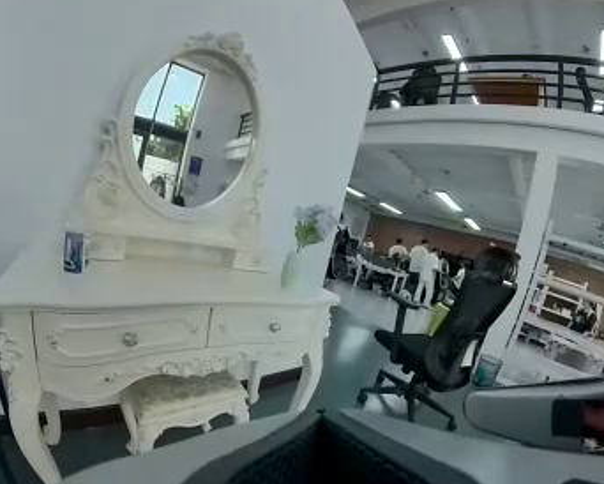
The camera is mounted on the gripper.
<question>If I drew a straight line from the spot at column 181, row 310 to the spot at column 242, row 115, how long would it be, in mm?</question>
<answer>797</answer>
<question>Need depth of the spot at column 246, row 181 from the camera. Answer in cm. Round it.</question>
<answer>107</answer>
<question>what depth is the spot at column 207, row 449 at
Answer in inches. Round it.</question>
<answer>3</answer>
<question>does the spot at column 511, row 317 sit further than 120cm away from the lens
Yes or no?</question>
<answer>Yes</answer>
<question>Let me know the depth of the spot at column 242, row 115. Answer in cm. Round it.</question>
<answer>103</answer>
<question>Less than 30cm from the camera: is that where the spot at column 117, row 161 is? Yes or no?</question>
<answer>No</answer>
